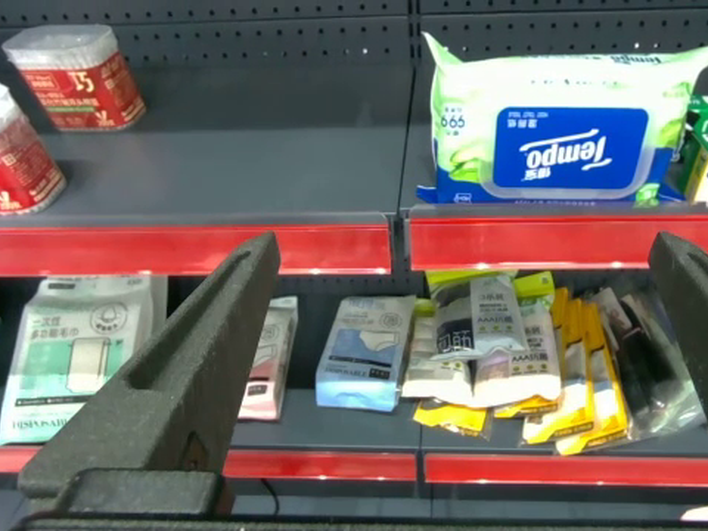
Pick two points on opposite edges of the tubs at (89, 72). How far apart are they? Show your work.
Actual span ≈ 8.7 cm
Opposite edges: (36, 96), (124, 57)
Span in the image = √((124 - 36)² + (96 - 57)²) = 96 px
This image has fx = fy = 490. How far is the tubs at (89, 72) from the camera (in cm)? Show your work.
Depth = focal length · actual span / span in the image = 490 · 8.7 / 96 = 44.4 cm
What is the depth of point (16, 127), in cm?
36.5
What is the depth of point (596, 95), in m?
0.290
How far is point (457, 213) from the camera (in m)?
0.342
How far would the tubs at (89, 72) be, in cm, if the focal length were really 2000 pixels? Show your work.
Depth = focal length · actual span / span in the image = 2000 · 8.7 / 96 = 181.2 cm
